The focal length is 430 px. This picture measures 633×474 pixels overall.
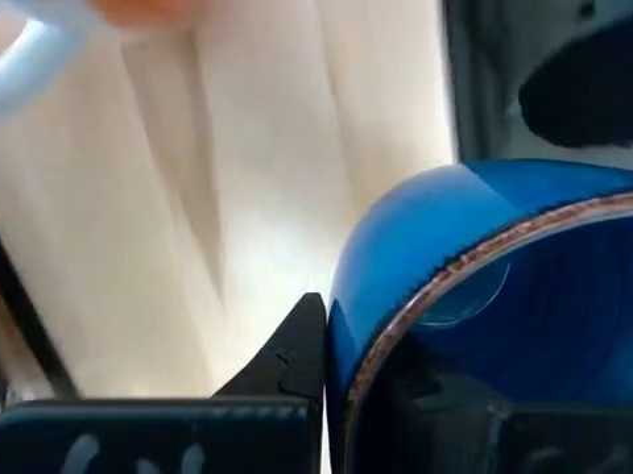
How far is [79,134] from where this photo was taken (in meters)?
0.170

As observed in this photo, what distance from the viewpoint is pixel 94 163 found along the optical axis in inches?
6.83

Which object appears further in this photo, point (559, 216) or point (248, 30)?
point (248, 30)

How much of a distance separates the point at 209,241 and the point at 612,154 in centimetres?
19.3

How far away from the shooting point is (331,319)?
0.089 meters

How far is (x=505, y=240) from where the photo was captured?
63 mm

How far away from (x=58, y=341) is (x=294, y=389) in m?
0.178

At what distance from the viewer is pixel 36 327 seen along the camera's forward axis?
18.8cm

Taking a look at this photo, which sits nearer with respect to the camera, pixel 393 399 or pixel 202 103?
pixel 393 399

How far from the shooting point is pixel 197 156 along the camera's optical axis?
0.586 ft

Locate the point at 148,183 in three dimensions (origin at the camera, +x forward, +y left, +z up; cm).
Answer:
(17.9, 7.2, 2.3)

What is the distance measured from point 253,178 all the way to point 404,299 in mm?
129

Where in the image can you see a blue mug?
(536, 316)

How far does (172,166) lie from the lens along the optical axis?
17.8 centimetres

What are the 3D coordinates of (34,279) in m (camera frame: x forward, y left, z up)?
(0.183, 0.125, -0.019)

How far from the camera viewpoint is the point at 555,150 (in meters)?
0.201

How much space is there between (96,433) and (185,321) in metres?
0.172

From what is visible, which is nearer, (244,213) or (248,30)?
(248,30)
